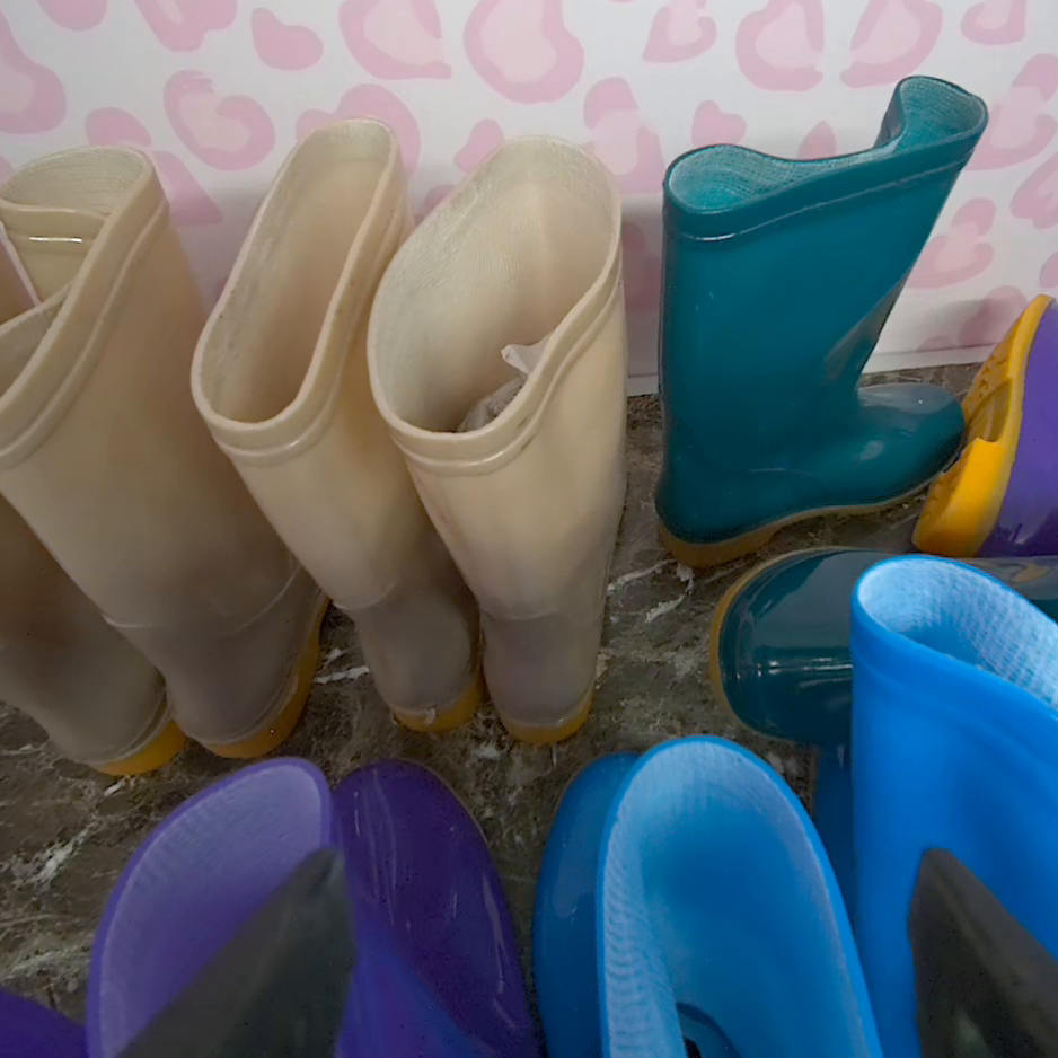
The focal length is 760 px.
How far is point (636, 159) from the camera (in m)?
0.513
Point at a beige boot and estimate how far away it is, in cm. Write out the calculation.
Location: (503, 274)
Edge pixels: (496, 151), (496, 707)
Size in pixels = 707 - 151 = 556 px
Actual size ≈ 25.6 cm
Distance = focal length * actual size / size in pixels = 760 * 25.6 / 556 = 35.0 cm
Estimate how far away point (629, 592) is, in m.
0.497
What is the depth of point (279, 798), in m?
0.153
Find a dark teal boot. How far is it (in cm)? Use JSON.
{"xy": [796, 241], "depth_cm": 32.1}
